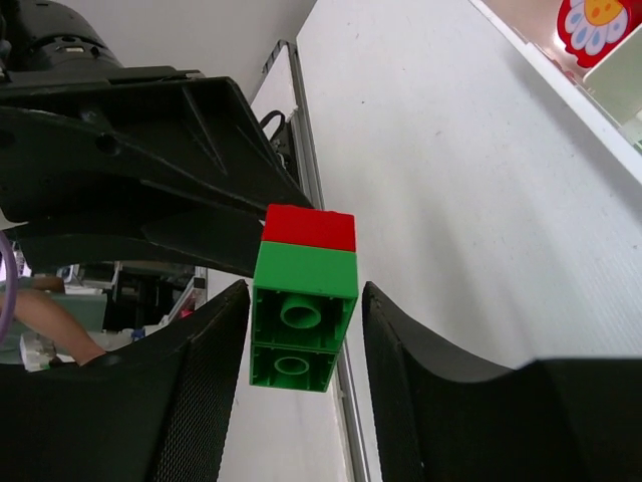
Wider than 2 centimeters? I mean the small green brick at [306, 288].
yes
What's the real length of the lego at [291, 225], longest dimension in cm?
3.1 centimeters
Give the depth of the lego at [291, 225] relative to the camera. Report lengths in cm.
13.5 centimeters
